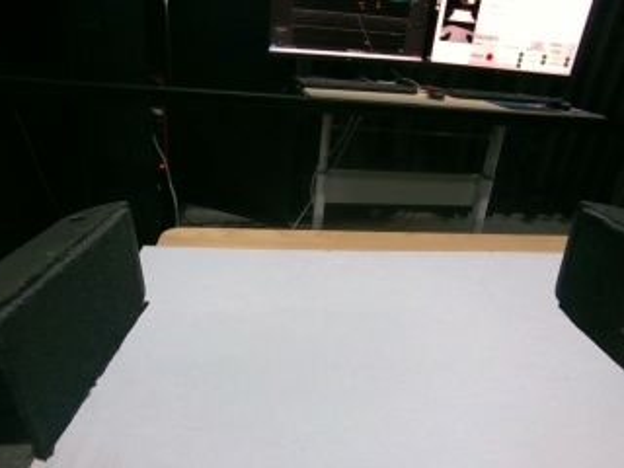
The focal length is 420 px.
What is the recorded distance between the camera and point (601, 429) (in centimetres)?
27.3

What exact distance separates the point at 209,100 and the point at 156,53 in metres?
1.078

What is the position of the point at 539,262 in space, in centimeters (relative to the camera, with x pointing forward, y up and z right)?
(51.2, -3.5, 27.9)

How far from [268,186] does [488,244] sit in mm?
1640

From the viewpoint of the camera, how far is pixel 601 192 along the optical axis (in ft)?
8.444

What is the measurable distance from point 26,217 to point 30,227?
0.128ft

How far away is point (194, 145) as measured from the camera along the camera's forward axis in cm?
217.0

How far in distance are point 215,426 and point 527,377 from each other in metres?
0.230

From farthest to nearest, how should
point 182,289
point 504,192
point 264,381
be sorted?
point 504,192
point 182,289
point 264,381

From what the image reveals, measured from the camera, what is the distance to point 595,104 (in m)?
2.369

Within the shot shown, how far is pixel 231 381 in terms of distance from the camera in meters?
0.293

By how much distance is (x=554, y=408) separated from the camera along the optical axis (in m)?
0.288

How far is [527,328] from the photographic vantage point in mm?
377

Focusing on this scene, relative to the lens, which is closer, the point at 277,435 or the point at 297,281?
the point at 277,435

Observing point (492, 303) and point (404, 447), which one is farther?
point (492, 303)

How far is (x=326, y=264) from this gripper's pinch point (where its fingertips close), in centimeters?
35.5

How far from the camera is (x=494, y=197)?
8.463 ft

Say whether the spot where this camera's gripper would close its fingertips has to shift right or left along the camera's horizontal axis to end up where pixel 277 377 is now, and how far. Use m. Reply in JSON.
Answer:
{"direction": "left", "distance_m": 0.036}

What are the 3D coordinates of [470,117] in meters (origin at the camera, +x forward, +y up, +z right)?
(1.220, 0.338, 0.463)

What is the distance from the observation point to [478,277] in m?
0.461

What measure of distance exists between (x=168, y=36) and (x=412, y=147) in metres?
1.321

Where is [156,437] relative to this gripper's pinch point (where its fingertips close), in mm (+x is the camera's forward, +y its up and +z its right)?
(135, -117, -102)

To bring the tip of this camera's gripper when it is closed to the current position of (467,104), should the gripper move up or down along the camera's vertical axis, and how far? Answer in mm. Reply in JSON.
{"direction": "up", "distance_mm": 448}

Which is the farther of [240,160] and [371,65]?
[240,160]

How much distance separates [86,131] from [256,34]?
89.9 cm

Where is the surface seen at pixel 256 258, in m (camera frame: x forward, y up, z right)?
(0.467, -0.027, -0.061)

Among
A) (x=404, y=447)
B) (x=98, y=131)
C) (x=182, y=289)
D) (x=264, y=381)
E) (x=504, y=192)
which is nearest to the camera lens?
(x=404, y=447)
